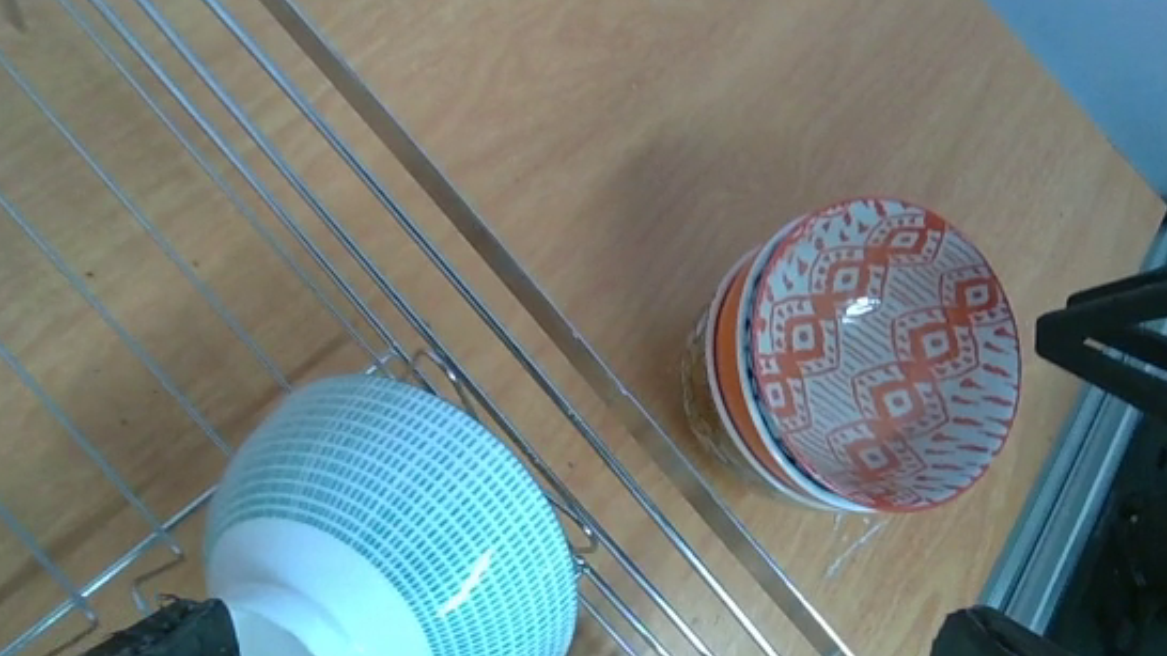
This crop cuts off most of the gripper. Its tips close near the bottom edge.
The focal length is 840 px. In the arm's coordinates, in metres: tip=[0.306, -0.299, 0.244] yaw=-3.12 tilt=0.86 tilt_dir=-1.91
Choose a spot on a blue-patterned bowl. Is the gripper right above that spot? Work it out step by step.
Blue-patterned bowl: pixel (390, 558)
Spot straight below the gripper: (393, 644)
Gap right in the picture ≈ -0.004 m
Gap up in the picture ≈ 0.019 m
Picture right, in the arm's axes = (cos(yaw), sin(yaw)) = (cos(-3.12), sin(-3.12)) = (-1.000, -0.022)
Picture up, in the arm's axes = (-sin(yaw), cos(yaw)) = (0.022, -1.000)
Move = gap right · picture right + gap up · picture up = -0.004 · (-1.000, -0.022) + 0.019 · (0.022, -1.000) = (0.004, -0.019) m
Goal = tip + move = (0.306, -0.299) + (0.004, -0.019) = (0.310, -0.318) m
Distance to move = √(0.004² + (-0.019)²) = 0.019 m
Lined up (within 0.02 m)? 0.019 < 0.02, so yes
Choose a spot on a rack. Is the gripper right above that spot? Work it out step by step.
Rack: pixel (84, 148)
Spot straight below the gripper: (393, 644)
Gap right in the picture ≈ -0.112 m
Gap up in the picture ≈ 0.175 m
Picture right, in the arm's axes = (cos(yaw), sin(yaw)) = (cos(-3.12), sin(-3.12)) = (-1.000, -0.022)
Picture up, in the arm's axes = (-sin(yaw), cos(yaw)) = (0.022, -1.000)
Move = gap right · picture right + gap up · picture up = -0.112 · (-1.000, -0.022) + 0.175 · (0.022, -1.000) = (0.116, -0.173) m
Goal = tip + move = (0.306, -0.299) + (0.116, -0.173) = (0.422, -0.472) m
Distance to move = √(0.116² + (-0.173)²) = 0.208 m
Lined up (within 0.02 m)? 0.208 ≥ 0.02, so no
